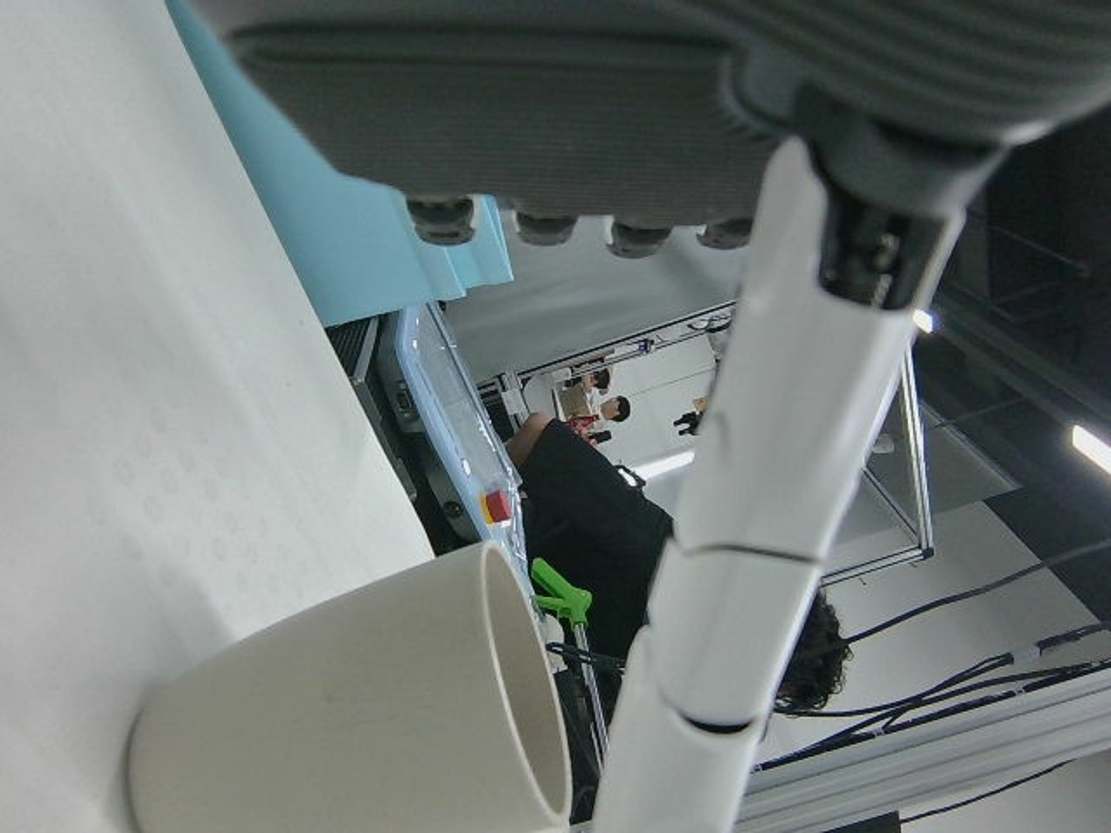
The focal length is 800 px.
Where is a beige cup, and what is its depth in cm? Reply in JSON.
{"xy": [391, 710], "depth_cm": 19.0}
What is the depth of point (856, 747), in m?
0.699
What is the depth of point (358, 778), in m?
0.189
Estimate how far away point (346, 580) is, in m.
0.399
